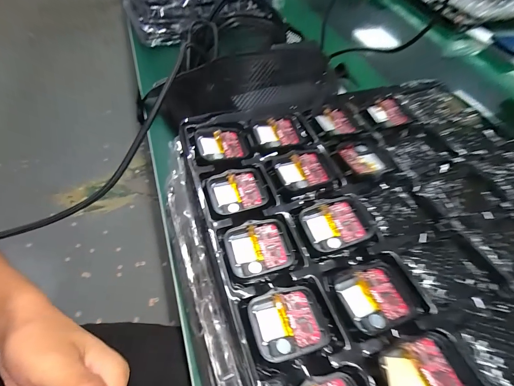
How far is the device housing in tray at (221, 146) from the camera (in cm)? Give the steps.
Opposite edges: (196, 145), (242, 141)
True span ~ 4.0 cm
Span in pixels = sqrt((242 - 196)**2 + (145 - 141)**2) = 46 px
Focal length ~ 260 px
Distance from the camera = focal length * true span / span in pixels = 260 * 4.0 / 46 = 22.6 cm
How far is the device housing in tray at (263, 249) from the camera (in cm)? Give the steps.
Opposite edges: (228, 259), (285, 238)
True span ~ 4.2 cm
Span in pixels = sqrt((285 - 228)**2 + (259 - 238)**2) = 61 px
Distance from the camera = focal length * true span / span in pixels = 260 * 4.2 / 61 = 17.9 cm
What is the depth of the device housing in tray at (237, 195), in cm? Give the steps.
Opposite edges: (209, 201), (265, 186)
True span ~ 4.5 cm
Span in pixels = sqrt((265 - 209)**2 + (201 - 186)**2) = 58 px
Distance from the camera = focal length * true span / span in pixels = 260 * 4.5 / 58 = 20.2 cm
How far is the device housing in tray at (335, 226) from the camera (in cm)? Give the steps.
Opposite edges: (309, 241), (366, 217)
True span ~ 4.4 cm
Span in pixels = sqrt((366 - 309)**2 + (241 - 217)**2) = 62 px
Distance from the camera = focal length * true span / span in pixels = 260 * 4.4 / 62 = 18.5 cm
